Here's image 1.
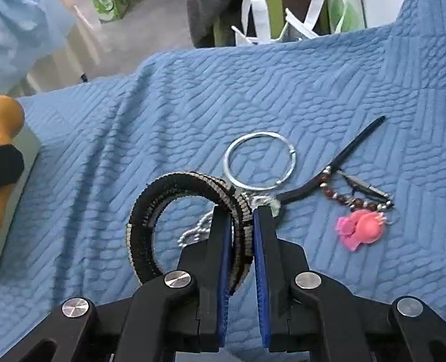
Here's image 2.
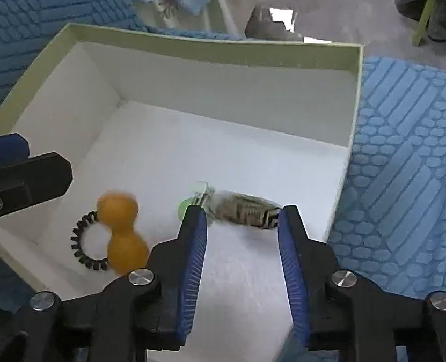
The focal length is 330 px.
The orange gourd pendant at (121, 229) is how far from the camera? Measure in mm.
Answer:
195
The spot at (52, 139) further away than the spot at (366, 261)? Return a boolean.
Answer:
true
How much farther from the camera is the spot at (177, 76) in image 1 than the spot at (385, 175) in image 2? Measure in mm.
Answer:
150
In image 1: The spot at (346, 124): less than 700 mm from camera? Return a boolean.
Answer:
true
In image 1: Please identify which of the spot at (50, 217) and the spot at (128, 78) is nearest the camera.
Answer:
spot at (50, 217)
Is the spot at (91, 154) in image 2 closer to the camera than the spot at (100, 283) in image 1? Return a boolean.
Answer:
false
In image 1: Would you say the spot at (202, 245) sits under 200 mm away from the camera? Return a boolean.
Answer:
true
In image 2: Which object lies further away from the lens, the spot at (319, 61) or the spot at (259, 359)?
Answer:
spot at (259, 359)
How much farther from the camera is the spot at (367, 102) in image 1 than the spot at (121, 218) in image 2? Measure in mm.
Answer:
132
